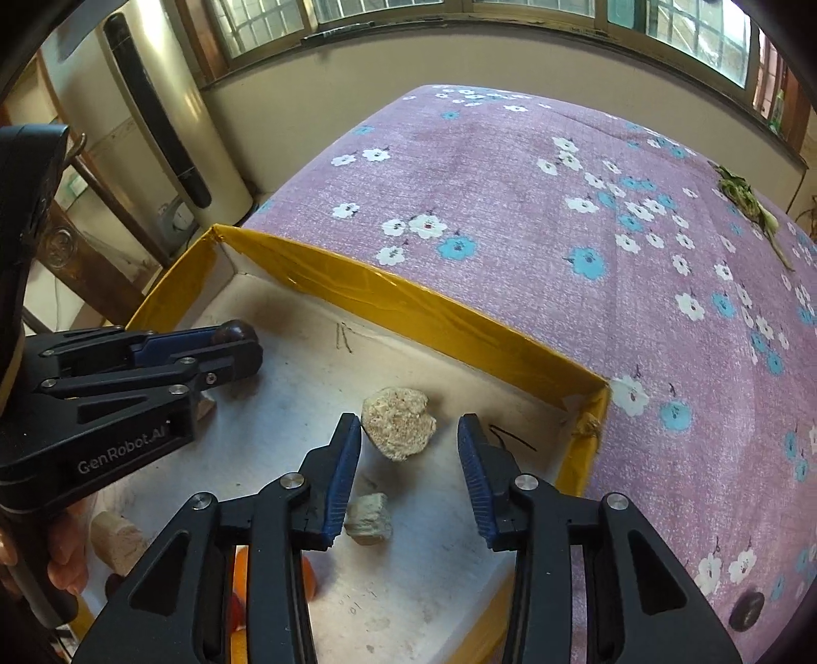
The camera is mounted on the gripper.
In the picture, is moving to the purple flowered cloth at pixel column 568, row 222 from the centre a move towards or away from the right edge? towards
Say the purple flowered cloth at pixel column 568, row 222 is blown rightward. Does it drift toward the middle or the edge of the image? the edge
